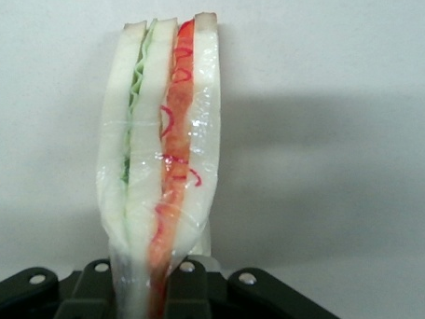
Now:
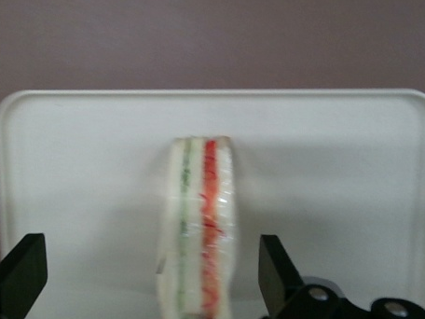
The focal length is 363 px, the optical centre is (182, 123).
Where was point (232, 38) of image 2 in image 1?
out of view
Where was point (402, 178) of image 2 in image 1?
out of view
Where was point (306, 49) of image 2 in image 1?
out of view
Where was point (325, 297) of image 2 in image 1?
on the gripper
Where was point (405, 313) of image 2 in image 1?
on the gripper
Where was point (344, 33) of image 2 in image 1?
out of view
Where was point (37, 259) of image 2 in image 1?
on the gripper
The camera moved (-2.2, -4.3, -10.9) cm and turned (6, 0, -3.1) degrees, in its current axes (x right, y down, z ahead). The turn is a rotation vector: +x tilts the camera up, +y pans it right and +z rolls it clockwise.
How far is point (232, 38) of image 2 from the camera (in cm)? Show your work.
In image 1: out of view, so can't triangulate
Depth: about 30.5 cm
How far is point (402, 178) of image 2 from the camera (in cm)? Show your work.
In image 1: out of view, so can't triangulate
Depth: about 31.0 cm
